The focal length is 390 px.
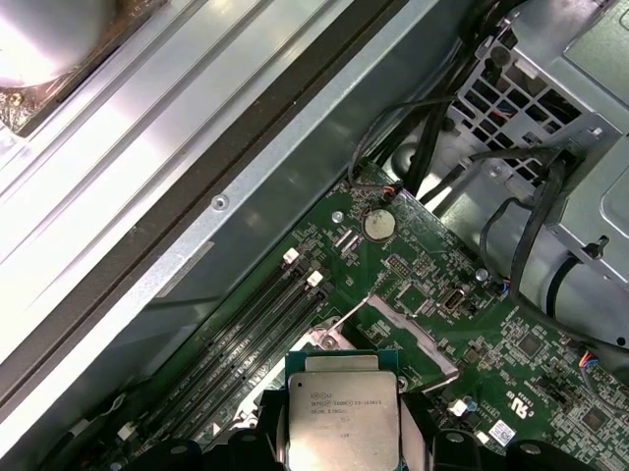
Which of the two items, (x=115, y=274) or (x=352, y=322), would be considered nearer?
(x=115, y=274)

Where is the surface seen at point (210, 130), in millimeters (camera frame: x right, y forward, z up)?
(-77, 286, 82)

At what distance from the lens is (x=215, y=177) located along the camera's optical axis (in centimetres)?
11.1

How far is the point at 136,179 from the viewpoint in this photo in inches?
11.18

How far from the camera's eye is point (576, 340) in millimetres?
241

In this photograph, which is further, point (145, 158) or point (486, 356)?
point (145, 158)

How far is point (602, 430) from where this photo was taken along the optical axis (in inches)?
9.40

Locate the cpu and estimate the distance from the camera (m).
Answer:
(344,417), 0.140 m

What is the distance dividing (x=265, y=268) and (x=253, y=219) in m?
0.109

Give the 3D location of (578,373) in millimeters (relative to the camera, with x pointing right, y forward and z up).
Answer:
(167, 243, -84)

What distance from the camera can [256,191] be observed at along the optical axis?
114 mm

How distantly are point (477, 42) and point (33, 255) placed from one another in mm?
324

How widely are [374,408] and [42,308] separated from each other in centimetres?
25.4

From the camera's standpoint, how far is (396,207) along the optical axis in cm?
25.9

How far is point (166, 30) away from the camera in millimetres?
298

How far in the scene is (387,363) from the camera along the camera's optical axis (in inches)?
6.15

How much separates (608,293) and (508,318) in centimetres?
7.5

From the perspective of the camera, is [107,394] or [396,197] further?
[396,197]
